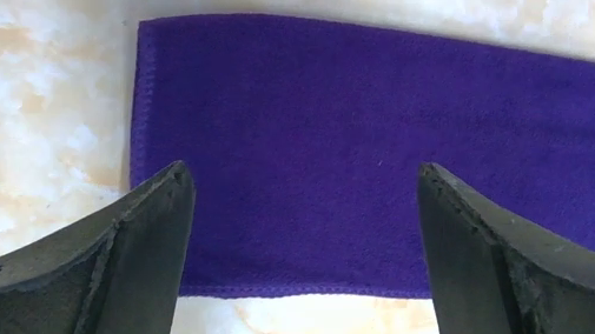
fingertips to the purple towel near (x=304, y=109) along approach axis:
7.9 cm
